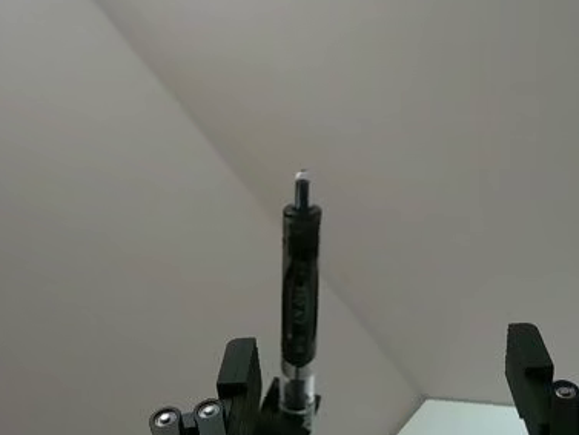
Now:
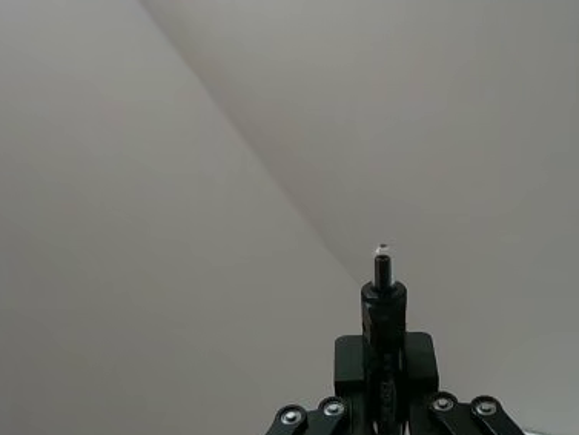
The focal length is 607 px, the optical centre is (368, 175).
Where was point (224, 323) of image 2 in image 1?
[195, 317]
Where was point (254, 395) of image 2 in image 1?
hidden
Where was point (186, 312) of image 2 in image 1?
[156, 308]
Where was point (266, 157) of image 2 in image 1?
[230, 153]
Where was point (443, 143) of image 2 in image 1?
[393, 121]
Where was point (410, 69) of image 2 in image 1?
[358, 50]
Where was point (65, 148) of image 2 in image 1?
[28, 151]
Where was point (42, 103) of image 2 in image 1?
[3, 108]
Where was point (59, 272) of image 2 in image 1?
[26, 274]
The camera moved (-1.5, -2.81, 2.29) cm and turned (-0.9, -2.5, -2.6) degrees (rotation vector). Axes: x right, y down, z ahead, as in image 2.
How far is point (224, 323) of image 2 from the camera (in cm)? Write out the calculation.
Same point in image 1: (195, 317)
Lens distortion: small
With the camera's turn undone = (195, 317) rotated by (0.9, 2.5, 2.6) degrees = (218, 298)
Disparity in y = 298 - 323 = -25 px
Pixels from centre = 298 - 175 = 123 px
Depth = (focal length * move down - pixels from centre * move ahead) / disparity = (607 * (-2.81) - 123 * 2.29) / (-25) = (-1705.67 - 281.67) / (-25) = -1987.34 / (-25) = 79.5 cm
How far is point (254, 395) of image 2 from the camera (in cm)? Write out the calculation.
Same point in image 1: hidden, so can't triangulate
Estimated depth: about 79.2 cm
